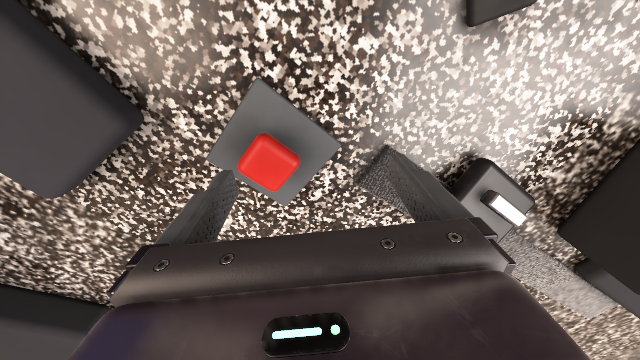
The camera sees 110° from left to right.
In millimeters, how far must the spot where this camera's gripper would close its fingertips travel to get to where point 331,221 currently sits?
134

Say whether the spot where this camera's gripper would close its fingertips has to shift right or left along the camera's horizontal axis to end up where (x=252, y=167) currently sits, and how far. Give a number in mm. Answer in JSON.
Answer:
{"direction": "left", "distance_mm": 53}

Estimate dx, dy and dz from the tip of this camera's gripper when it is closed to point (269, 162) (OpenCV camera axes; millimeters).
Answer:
(-38, -11, 31)

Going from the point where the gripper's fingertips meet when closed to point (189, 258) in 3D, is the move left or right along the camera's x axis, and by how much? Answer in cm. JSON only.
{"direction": "left", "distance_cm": 3.6}

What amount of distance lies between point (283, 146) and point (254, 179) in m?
0.04

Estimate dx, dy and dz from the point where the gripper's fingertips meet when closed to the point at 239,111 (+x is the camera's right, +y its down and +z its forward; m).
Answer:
(-0.068, -0.058, 0.041)

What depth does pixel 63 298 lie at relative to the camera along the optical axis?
1.080 ft

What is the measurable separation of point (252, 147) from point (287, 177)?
0.04 meters

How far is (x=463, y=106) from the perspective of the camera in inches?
8.52

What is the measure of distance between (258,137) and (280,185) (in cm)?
4.8

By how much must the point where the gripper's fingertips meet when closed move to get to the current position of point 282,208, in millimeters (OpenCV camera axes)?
(-39, 39, 106)

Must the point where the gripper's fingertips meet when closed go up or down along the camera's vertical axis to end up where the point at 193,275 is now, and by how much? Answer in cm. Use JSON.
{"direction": "down", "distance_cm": 3.2}

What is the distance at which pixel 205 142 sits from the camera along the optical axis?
0.737 feet

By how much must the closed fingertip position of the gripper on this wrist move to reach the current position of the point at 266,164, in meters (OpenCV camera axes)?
(-0.041, -0.009, 0.032)

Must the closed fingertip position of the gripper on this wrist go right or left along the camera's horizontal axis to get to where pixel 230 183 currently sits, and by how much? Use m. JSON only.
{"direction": "left", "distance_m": 0.055}

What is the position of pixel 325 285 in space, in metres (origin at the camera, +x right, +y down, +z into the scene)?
(0.001, 0.028, 0.061)

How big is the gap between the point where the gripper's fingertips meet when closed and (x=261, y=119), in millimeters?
85

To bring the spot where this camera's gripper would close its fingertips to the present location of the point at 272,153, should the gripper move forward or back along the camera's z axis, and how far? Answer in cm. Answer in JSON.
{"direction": "forward", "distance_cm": 2.7}

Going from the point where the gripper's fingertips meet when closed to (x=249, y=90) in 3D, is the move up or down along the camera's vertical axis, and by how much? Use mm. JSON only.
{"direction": "up", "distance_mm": 74}

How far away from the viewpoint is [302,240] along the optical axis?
0.244 feet
